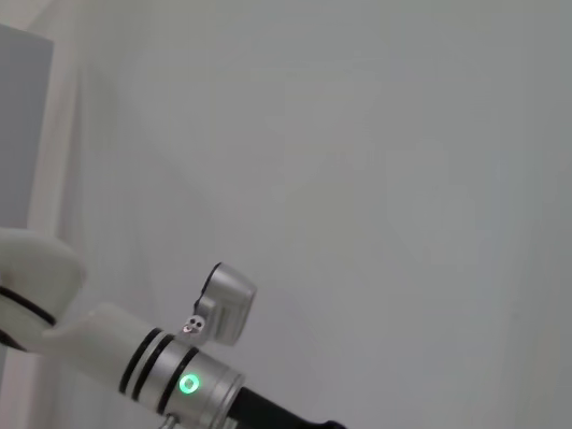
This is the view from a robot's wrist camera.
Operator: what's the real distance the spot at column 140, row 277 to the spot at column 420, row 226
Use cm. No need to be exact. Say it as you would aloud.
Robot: Sixty-seven centimetres
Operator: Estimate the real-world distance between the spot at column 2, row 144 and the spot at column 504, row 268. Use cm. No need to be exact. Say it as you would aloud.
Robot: One hundred seventy-three centimetres
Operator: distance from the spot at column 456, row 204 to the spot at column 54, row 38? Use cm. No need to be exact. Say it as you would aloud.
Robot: One hundred sixty-seven centimetres
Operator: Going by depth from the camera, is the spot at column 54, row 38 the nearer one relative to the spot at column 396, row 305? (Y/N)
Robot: N
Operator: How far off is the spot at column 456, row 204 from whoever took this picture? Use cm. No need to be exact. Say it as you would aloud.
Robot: Sixty-seven centimetres
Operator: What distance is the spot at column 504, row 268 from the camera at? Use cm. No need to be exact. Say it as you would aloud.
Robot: Sixty-two centimetres
